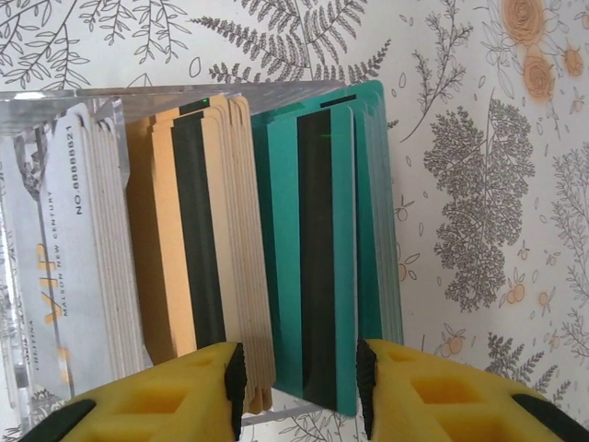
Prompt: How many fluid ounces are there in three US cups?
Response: There are 24 US fluid ounces in three US cups.

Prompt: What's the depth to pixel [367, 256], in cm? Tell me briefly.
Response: In this image, the depth of pixel [367, 256] is roughly 10.3 cm.

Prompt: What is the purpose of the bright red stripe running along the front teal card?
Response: The stripe on the front teal card is black rather than red, and it resembles a magnetic strip of the kind used to store data.

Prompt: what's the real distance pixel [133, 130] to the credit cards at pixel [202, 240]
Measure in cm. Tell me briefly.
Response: distance from pixel [133, 130] to the credit cards at pixel [202, 240] is roughly 4.0 cm

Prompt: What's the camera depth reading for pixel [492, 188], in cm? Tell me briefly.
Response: Pixel [492, 188] lies at roughly 22.1 cm from the camera.

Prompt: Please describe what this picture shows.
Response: The picture shows a transparent container holding stacks of white, orange-tan and teal cards on a surface with a botanical print, with yellow and black gripper fingers at the bottom edge.

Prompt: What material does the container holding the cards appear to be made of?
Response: The container appears to be made of clear plastic.

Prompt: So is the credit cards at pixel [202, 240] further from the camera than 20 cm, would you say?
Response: No

